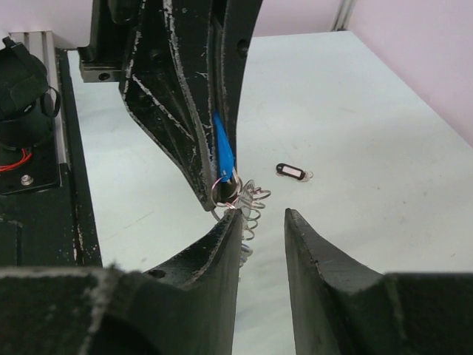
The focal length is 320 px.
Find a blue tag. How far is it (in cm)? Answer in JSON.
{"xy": [225, 153], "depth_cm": 15.4}
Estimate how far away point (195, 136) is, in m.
0.16
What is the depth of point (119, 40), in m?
0.16
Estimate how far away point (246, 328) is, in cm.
36.7
